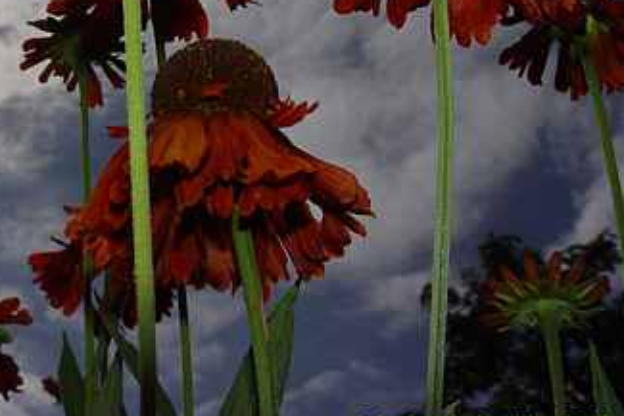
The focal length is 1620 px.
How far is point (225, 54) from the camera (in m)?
0.27
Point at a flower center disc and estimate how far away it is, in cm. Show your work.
Pixel: (214, 79)
Edges: (154, 85), (273, 77)
Size in pixels = √((273 - 154)² + (85 - 77)²) = 119 px
Real size ≈ 2.0 cm
Depth = focal length × real size / size in pixels = 1620 × 2.0 / 119 = 27.2 cm
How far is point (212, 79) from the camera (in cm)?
26.7
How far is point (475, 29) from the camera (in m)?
0.26
